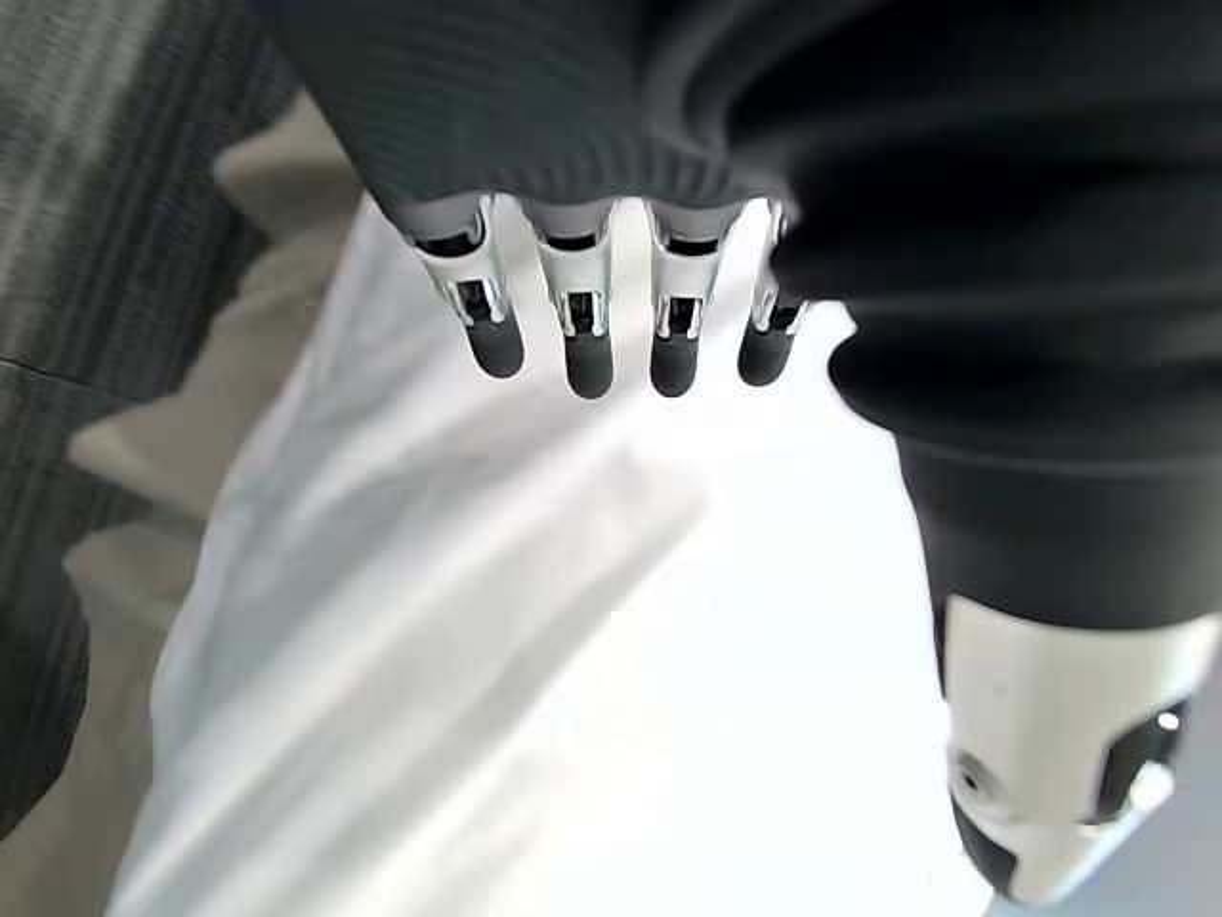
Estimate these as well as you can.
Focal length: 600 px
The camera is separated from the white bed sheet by 9 in.
